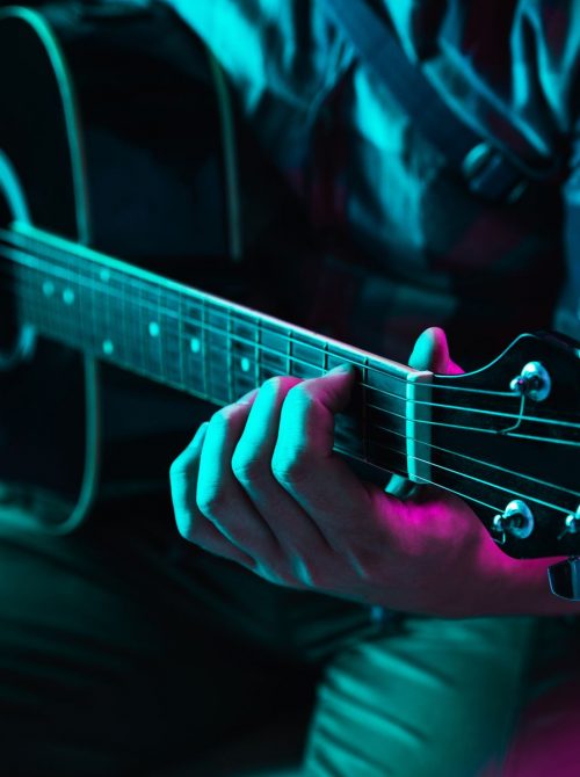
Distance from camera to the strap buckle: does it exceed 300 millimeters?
Yep.

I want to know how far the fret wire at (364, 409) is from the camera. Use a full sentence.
The camera is separated from the fret wire at (364, 409) by 614 millimeters.

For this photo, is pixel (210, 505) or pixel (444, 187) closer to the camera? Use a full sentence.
Measured from the camera, the closer of pixel (210, 505) and pixel (444, 187) is pixel (210, 505).

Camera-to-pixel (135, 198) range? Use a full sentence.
The depth of pixel (135, 198) is 871 millimeters.

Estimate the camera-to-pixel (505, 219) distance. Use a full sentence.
In this image, the depth of pixel (505, 219) is roughly 770 millimeters.

